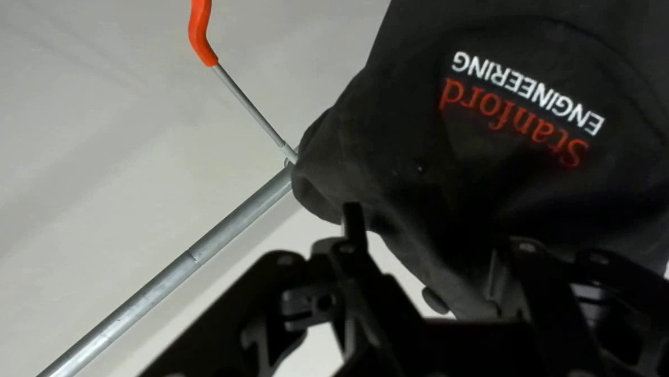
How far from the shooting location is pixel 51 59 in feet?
2.437

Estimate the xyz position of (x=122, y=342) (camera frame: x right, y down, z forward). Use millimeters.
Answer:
(-305, 223, 595)

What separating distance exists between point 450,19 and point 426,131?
41 mm

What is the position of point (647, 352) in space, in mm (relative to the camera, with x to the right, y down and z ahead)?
(78, 41, 101)

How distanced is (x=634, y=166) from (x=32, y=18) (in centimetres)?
94.5

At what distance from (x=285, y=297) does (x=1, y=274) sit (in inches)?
28.57

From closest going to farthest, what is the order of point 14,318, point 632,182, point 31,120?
point 632,182 < point 14,318 < point 31,120

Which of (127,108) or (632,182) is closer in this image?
(632,182)

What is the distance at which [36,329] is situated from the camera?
2.025 ft

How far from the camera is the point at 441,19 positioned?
0.153 m

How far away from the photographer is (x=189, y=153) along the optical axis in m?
0.708

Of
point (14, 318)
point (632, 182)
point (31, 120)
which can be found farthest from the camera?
point (31, 120)

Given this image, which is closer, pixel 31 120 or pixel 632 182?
pixel 632 182

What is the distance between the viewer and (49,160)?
2.252 ft

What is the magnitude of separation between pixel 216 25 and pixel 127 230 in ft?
1.318

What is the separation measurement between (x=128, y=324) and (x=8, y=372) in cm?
27.9

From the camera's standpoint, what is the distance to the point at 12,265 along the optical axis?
25.09 inches

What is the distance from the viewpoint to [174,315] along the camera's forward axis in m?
0.613

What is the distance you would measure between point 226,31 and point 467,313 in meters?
0.742

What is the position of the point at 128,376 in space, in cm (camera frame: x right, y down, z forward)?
(-29.4, 26.8, 59.0)

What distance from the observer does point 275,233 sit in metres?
0.655

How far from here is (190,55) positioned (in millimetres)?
759
